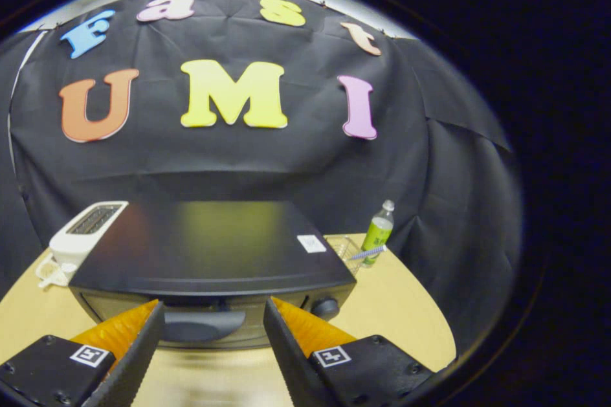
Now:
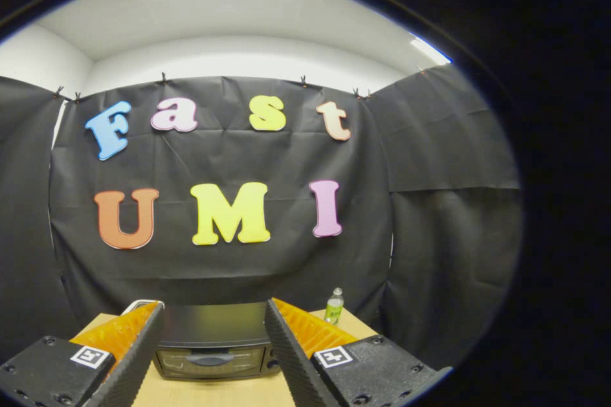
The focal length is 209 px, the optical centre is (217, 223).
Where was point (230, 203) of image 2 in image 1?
[234, 79]
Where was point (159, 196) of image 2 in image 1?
[139, 75]
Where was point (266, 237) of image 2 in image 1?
[283, 122]
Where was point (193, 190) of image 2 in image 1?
[184, 66]
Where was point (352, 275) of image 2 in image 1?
[381, 195]
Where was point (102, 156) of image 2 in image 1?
[74, 55]
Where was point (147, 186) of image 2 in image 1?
[125, 67]
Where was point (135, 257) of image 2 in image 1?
[105, 150]
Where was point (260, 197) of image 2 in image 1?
[274, 78]
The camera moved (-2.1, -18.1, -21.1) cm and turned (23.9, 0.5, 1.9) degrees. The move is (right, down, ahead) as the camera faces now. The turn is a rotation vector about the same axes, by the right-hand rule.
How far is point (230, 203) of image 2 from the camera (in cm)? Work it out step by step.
Match in image 1: (234, 79)
Lens distortion: too large to triangulate
Depth ~ 90.1 cm
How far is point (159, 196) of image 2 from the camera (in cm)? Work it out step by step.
Match in image 1: (139, 75)
Lens distortion: too large to triangulate
Depth ~ 88.6 cm
